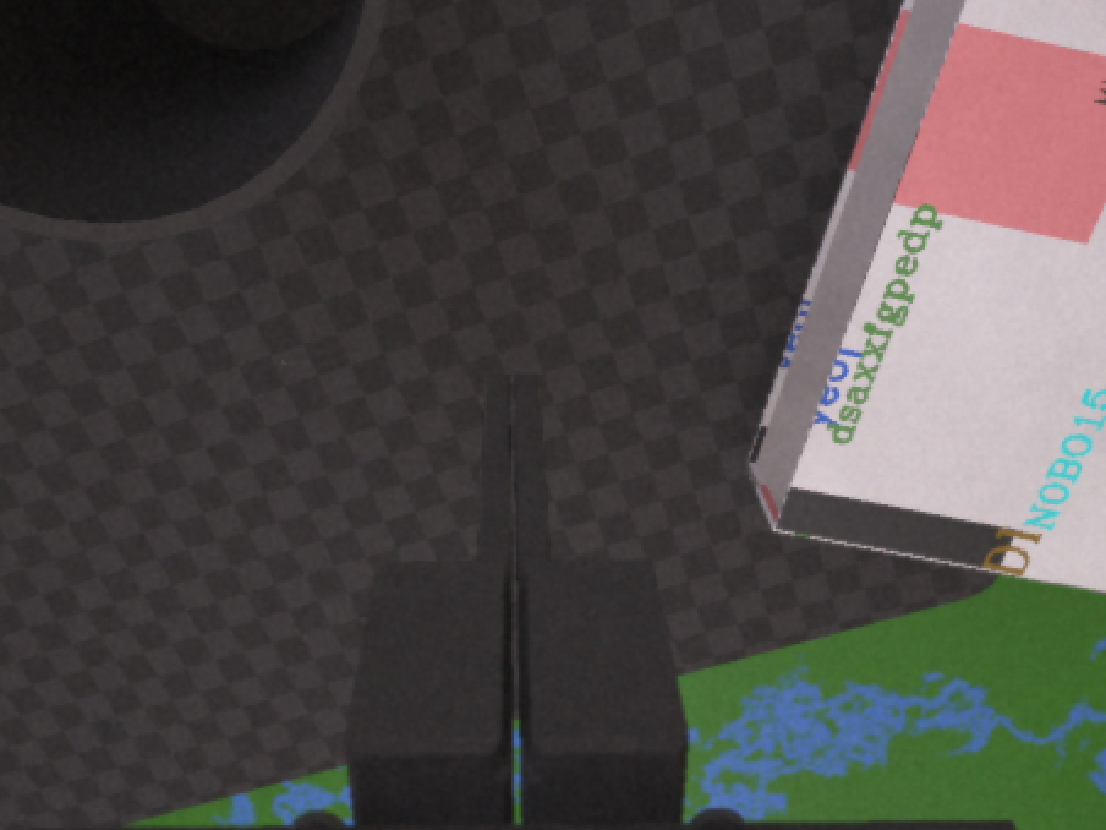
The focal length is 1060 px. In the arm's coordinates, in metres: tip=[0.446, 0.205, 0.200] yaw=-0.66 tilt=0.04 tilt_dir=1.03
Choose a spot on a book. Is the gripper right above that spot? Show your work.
Book: at (1048, 280)
Where the gripper would land: (512, 251)
Error right in the picture ≈ 0.117 m
Error up in the picture ≈ 0.002 m
Picture right, in the arm's axes = (cos(yaw), sin(yaw)) = (cos(-0.66), sin(-0.66)) = (0.790, -0.613)
Picture up, in the arm's axes = (-sin(yaw), cos(yaw)) = (0.613, 0.790)
Move = error right × picture right + error up × picture up = 0.117 × (0.790, -0.613) + 0.002 × (0.613, 0.790) = (0.094, -0.070) m
New position = tip + move = (0.446, 0.205) + (0.094, -0.070) = (0.540, 0.135) m
Distance to move = √(0.094² + (-0.070)²) = 0.117 m
Lined up (within 0.02 m)? 0.117 ≥ 0.02, so no
